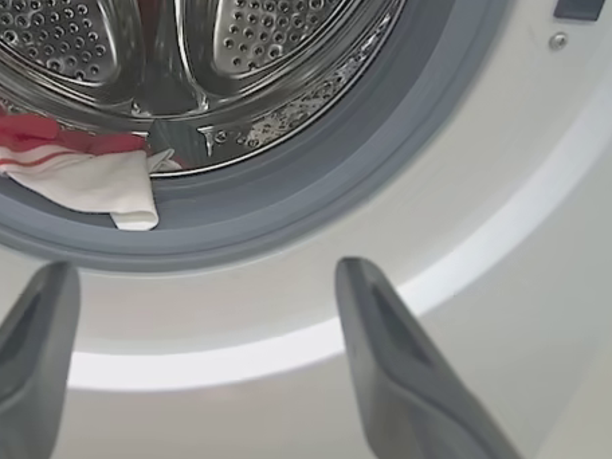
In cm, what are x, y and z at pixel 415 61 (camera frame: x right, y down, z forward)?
(4.7, -7.3, 29.1)

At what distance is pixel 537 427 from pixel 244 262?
0.242 m

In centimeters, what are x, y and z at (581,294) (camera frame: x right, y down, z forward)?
(14.7, 3.4, 39.1)

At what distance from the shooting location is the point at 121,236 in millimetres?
316

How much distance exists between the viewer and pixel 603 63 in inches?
11.63

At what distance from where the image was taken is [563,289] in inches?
15.16

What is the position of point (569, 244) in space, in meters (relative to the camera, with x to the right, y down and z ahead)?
(0.132, 0.007, 0.364)

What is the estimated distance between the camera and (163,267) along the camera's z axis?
1.107ft

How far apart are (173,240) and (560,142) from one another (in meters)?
0.185

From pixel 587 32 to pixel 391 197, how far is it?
111 millimetres

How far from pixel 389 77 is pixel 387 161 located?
0.145ft

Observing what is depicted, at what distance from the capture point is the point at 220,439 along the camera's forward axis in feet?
1.355

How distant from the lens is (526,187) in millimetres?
330

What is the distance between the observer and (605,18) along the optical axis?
0.932 feet

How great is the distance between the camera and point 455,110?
1.033ft

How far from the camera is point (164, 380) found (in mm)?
362
